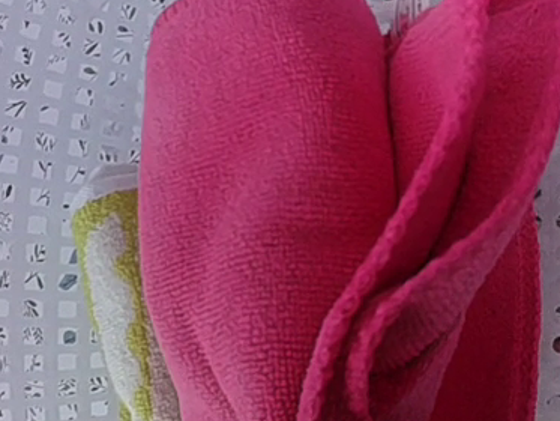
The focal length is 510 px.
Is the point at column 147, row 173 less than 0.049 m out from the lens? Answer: no
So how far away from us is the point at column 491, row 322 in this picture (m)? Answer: 0.104 m
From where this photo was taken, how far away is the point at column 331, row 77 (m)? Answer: 0.087 m
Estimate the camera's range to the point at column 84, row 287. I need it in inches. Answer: 6.4 in
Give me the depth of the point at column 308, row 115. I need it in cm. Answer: 8.4 cm
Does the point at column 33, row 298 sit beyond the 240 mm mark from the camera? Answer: no
